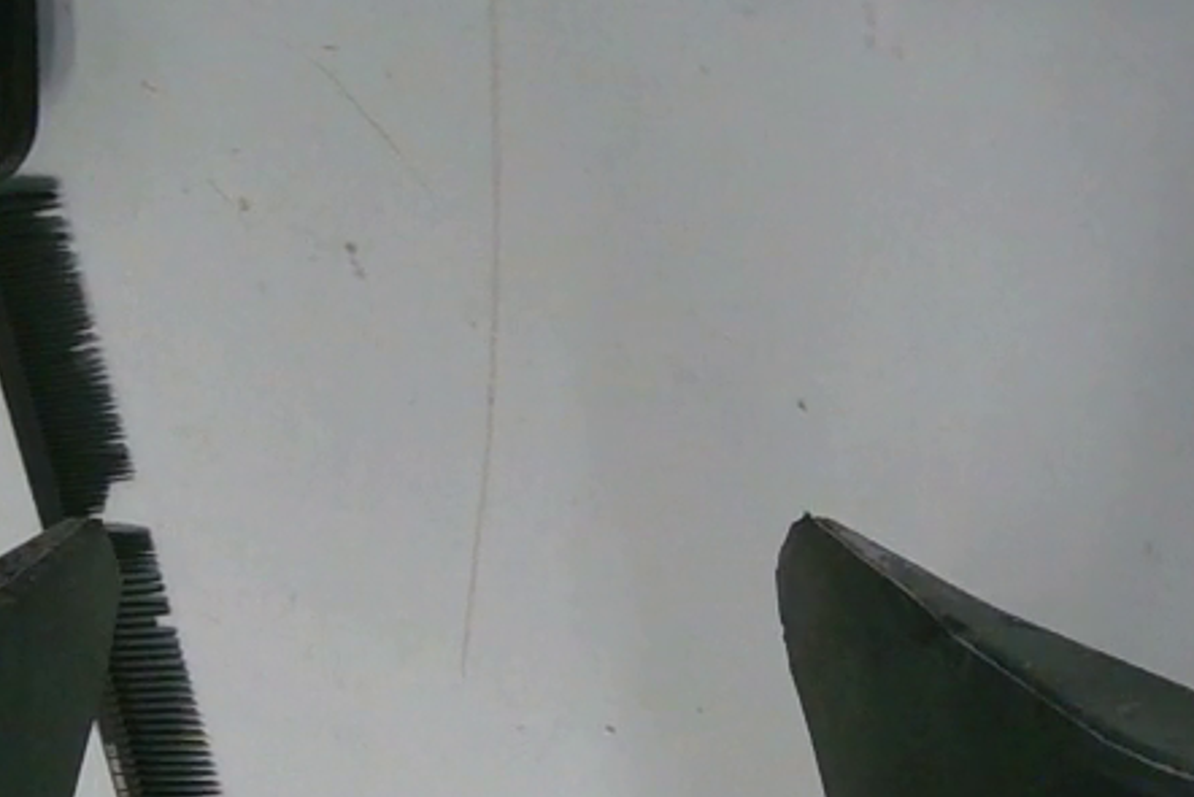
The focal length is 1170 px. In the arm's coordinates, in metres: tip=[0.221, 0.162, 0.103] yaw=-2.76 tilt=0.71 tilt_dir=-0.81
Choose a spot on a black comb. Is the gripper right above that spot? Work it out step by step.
Black comb: pixel (6, 220)
Spot straight below the gripper: (584, 399)
Offset right in the picture ≈ -0.130 m
Offset up in the picture ≈ 0.034 m
Picture right, in the arm's axes = (cos(yaw), sin(yaw)) = (cos(-2.76), sin(-2.76)) = (-0.928, -0.372)
Picture up, in the arm's axes = (-sin(yaw), cos(yaw)) = (0.372, -0.928)
Move = offset right × picture right + offset up × picture up = -0.130 × (-0.928, -0.372) + 0.034 × (0.372, -0.928) = (0.133, 0.017) m
Target = tip + move = (0.221, 0.162) + (0.133, 0.017) = (0.354, 0.179) m
Length of the move = √(0.133² + 0.017²) = 0.134 m
Lined up (within 0.02 m)? 0.134 ≥ 0.02, so no
